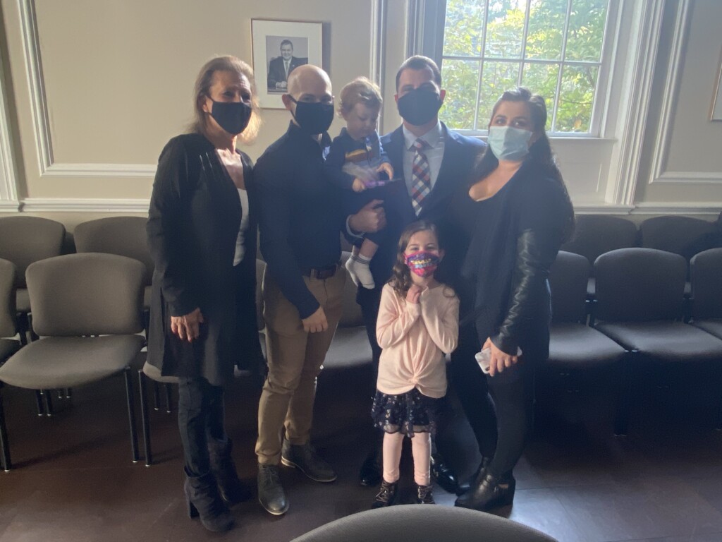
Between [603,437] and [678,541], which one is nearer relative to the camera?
[678,541]

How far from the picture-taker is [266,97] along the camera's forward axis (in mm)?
3146

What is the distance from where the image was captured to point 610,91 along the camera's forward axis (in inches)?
140

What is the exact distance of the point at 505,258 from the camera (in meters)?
1.61

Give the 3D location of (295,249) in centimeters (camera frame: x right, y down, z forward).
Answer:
(-24, -8, 178)

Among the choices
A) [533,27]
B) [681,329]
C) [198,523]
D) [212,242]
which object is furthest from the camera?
[533,27]

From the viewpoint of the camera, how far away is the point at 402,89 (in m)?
1.77

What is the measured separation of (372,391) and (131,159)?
2.18 metres

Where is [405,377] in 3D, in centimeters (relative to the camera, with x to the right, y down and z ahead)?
(16, 39, 181)

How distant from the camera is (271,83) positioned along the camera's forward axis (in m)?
3.13

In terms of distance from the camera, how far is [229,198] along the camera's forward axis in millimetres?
1617

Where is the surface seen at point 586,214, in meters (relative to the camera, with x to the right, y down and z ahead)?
(1.60, -0.40, 3.53)

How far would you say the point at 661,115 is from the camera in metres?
3.50

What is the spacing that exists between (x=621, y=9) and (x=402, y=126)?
258 cm

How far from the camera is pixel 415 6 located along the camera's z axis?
3053 mm

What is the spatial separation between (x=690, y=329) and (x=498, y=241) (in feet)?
5.77

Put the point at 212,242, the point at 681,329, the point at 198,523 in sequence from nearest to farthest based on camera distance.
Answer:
the point at 212,242
the point at 198,523
the point at 681,329

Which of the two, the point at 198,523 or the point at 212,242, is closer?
the point at 212,242

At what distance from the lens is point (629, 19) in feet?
11.2

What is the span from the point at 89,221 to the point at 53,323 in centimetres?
95

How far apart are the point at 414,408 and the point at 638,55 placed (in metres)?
3.03

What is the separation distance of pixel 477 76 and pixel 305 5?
126cm

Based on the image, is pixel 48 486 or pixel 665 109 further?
pixel 665 109
